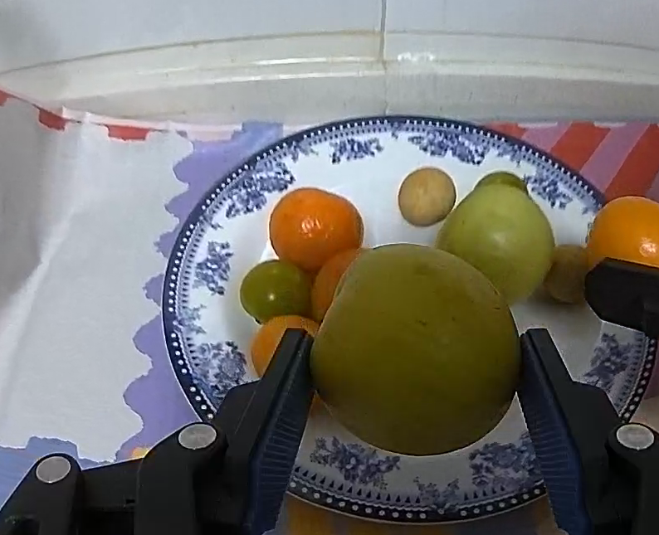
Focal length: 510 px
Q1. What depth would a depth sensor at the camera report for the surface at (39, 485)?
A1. 6.8 centimetres

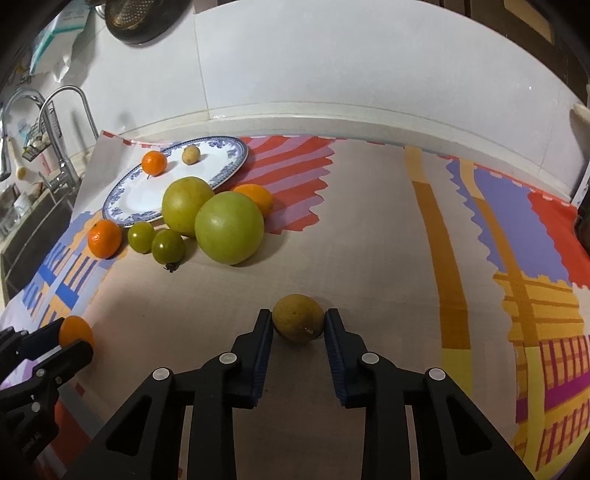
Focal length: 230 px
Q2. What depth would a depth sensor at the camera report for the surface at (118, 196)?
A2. 23.8 centimetres

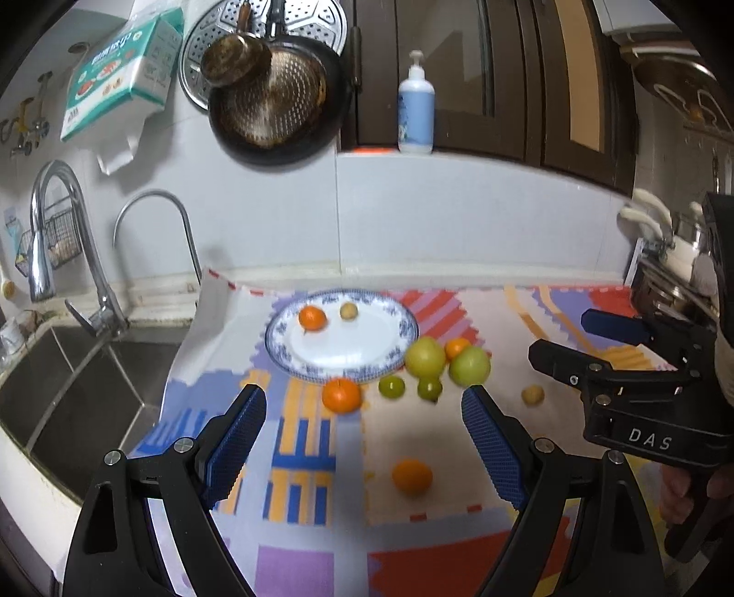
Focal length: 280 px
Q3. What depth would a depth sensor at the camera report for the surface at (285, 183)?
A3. 40.7 centimetres

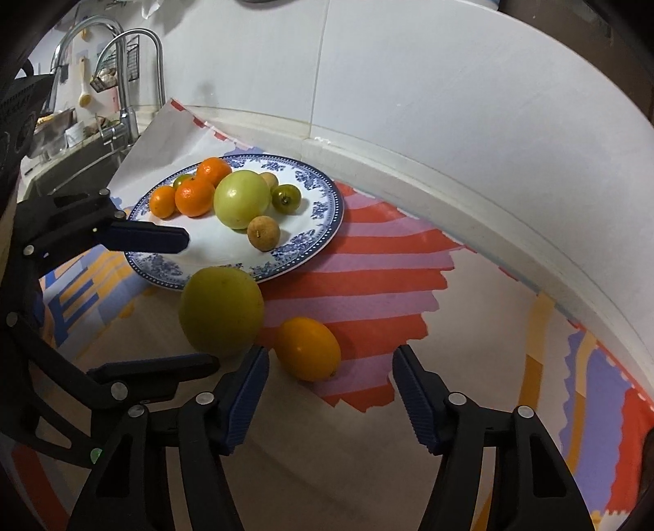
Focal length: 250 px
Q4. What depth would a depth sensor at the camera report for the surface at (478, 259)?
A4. 21.2 centimetres

